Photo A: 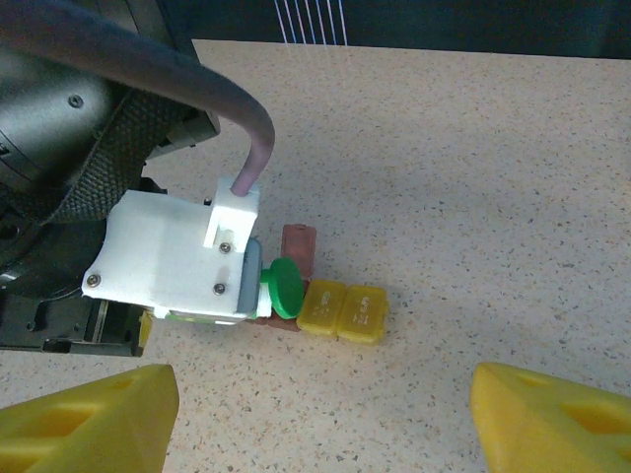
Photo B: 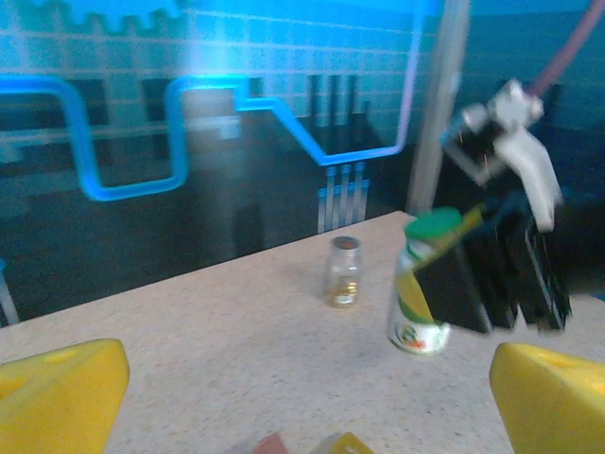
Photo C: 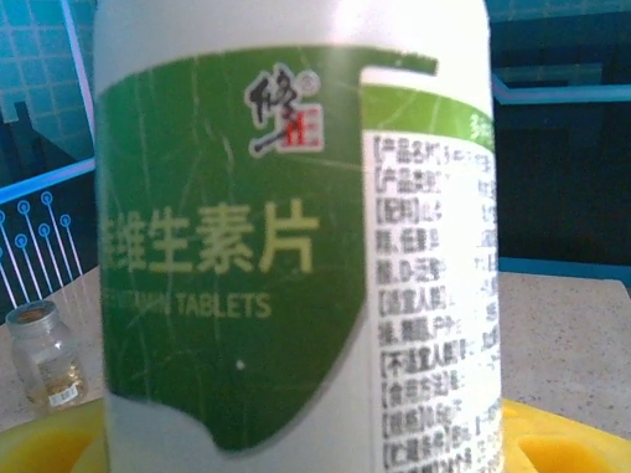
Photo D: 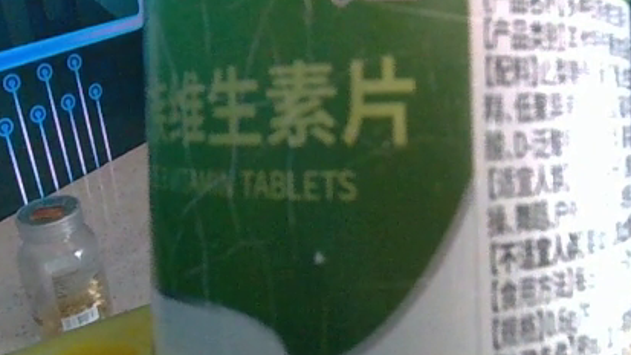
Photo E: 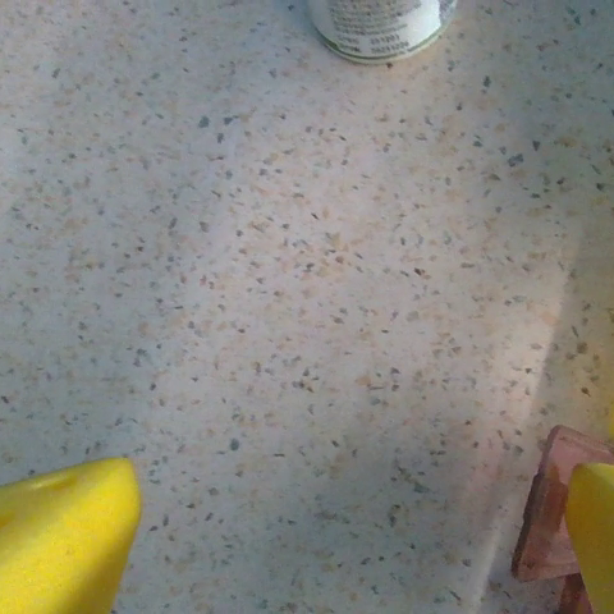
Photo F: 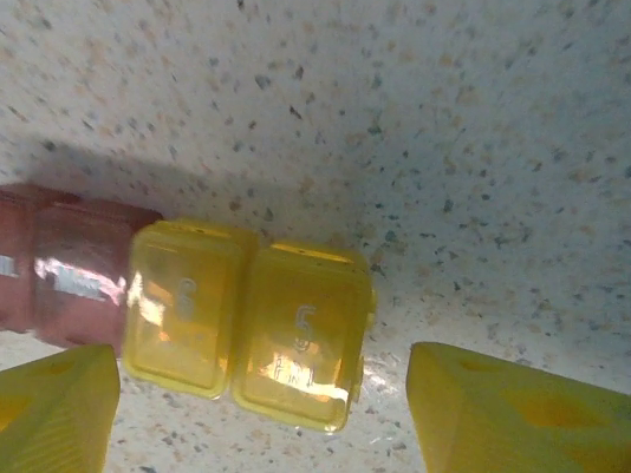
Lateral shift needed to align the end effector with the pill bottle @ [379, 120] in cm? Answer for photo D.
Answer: 0.2cm left
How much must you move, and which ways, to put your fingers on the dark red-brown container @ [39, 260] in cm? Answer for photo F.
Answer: 6.0cm left; 0.1cm up; 3.5cm forward
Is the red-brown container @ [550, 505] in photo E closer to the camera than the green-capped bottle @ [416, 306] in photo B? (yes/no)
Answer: yes
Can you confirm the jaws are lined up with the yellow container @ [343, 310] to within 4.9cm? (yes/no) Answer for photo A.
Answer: no
